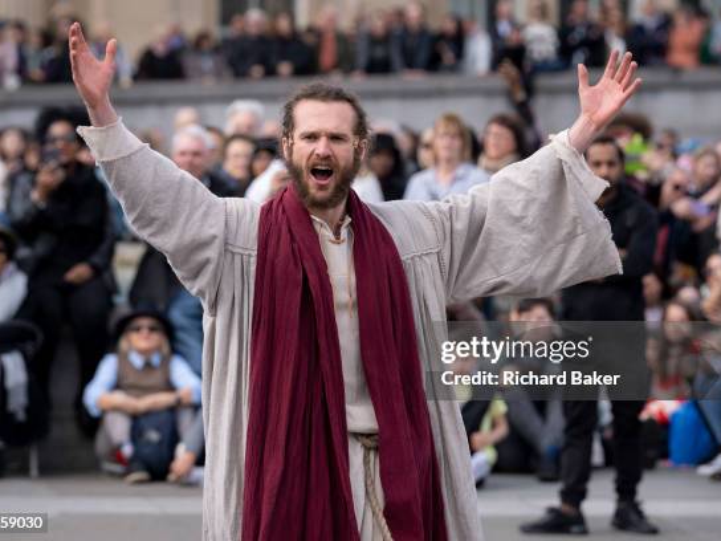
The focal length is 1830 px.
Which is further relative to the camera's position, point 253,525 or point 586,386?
point 586,386

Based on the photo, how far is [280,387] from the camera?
5390 millimetres

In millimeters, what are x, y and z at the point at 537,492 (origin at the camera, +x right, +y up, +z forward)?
(1016, -1275, 10512)

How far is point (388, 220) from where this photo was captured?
18.9 feet

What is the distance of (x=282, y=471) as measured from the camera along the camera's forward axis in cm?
532

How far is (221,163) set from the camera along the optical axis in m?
12.9

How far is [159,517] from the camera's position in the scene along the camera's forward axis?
9550mm

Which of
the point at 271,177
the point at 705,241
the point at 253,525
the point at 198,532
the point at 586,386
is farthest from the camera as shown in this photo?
the point at 705,241

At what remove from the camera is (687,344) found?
9750 mm

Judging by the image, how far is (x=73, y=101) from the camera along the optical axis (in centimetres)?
2113

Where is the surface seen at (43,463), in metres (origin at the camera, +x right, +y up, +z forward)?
(-1.98, -1.20, 11.41)

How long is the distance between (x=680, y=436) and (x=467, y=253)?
5833 mm

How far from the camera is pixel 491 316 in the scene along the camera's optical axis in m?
11.9

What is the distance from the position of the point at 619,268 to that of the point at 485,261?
16.8 inches

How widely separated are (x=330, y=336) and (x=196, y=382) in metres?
5.63

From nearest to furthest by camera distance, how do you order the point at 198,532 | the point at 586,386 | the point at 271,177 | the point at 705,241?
1. the point at 586,386
2. the point at 198,532
3. the point at 271,177
4. the point at 705,241

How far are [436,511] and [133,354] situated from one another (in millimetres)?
5770

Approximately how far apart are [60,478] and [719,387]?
397cm

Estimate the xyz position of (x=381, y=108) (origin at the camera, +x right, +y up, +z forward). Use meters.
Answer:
(0.24, 1.87, 21.02)

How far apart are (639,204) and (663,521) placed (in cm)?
169

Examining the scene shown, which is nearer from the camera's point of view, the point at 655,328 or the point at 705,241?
the point at 655,328

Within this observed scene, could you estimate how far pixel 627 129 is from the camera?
42.7 ft

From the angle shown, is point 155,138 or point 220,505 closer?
point 220,505
